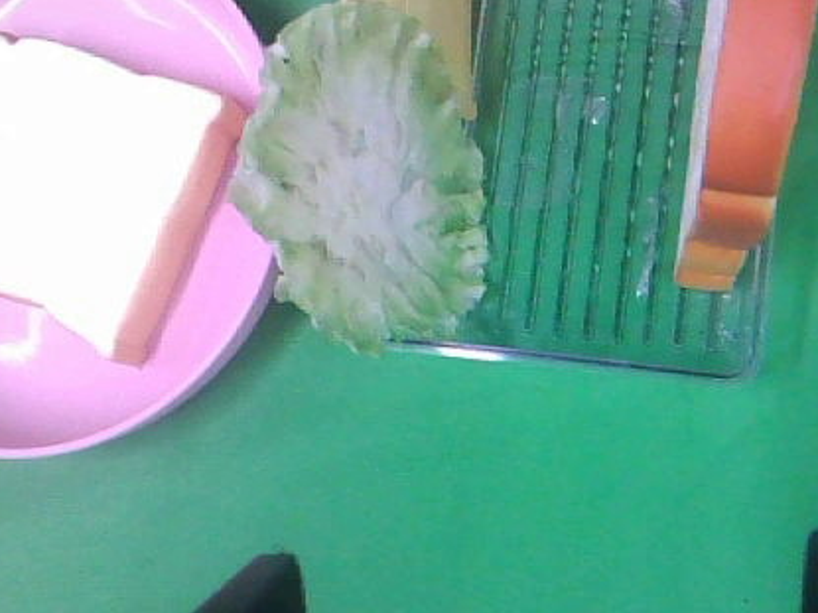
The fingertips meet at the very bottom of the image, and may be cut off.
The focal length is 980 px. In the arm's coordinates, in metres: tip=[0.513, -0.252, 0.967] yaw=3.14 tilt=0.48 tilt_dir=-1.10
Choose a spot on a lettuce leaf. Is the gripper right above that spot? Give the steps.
Lettuce leaf: at (363, 174)
Going straight down, the gripper lands at: (671, 486)
Gap right in the picture ≈ -0.089 m
Gap up in the picture ≈ 0.098 m
Picture right, in the arm's axes = (cos(yaw), sin(yaw)) = (cos(3.14), sin(3.14)) = (-1.000, 0.002)
Picture up, in the arm's axes = (-sin(yaw), cos(yaw)) = (-0.002, -1.000)
Move = gap right · picture right + gap up · picture up = -0.089 · (-1.000, 0.002) + 0.098 · (-0.002, -1.000) = (0.089, -0.098) m
New position = tip + move = (0.513, -0.252) + (0.089, -0.098) = (0.602, -0.350) m
Distance to move = √(0.089² + (-0.098)²) = 0.132 m
Lined up (within 0.02 m)? 0.132 ≥ 0.02, so no
